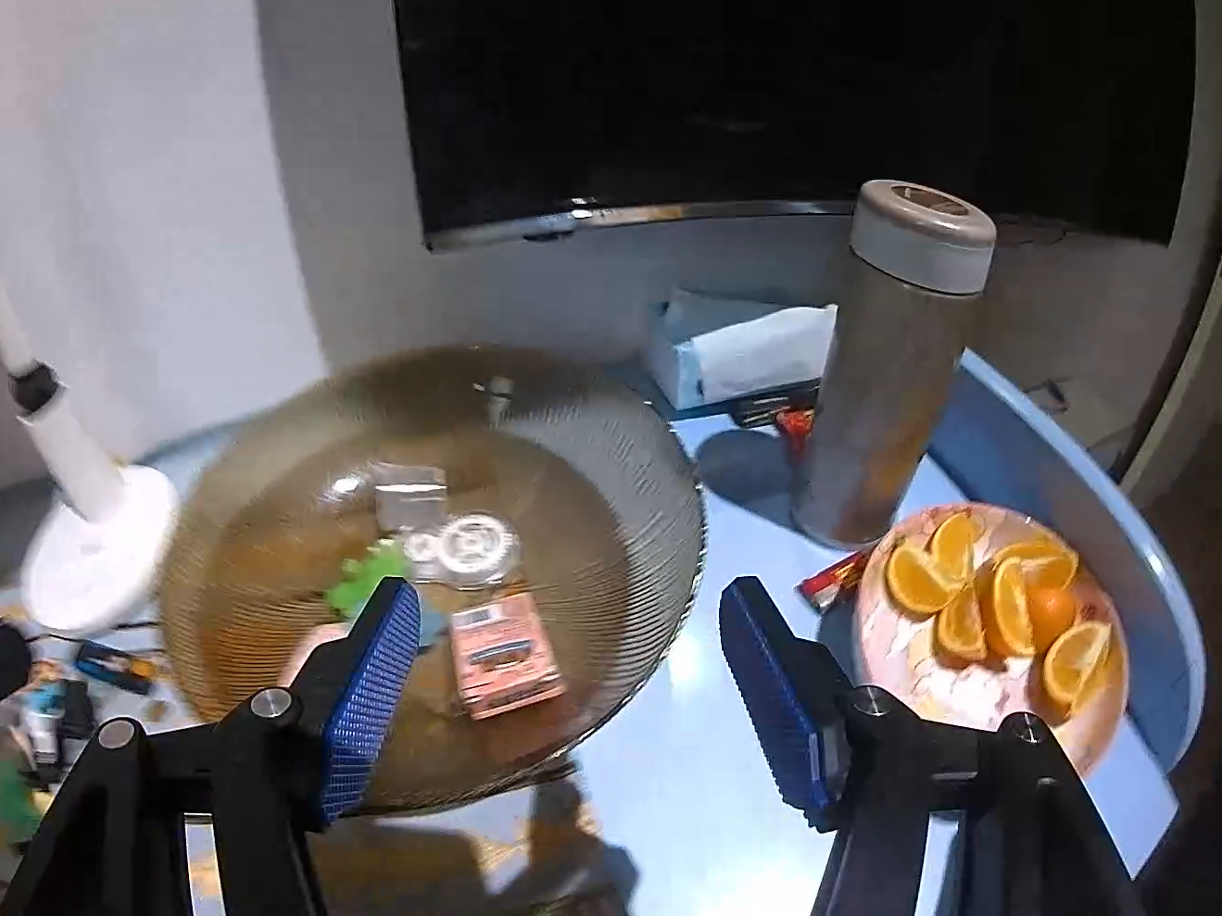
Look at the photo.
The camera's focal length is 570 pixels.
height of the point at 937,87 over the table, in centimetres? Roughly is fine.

25 cm.

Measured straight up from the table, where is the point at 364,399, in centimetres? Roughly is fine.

6 cm.

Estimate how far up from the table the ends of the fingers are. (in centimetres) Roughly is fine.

15 cm.

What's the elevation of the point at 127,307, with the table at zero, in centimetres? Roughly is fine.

14 cm.

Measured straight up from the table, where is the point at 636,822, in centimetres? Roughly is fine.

0 cm.

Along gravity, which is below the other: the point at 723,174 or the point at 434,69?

The point at 723,174.

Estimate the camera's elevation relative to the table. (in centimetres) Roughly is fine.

26 cm.

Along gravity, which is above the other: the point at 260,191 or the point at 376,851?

The point at 260,191.

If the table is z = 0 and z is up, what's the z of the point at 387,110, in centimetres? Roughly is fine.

22 cm.

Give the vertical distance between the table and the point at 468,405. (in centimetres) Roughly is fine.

5 cm.

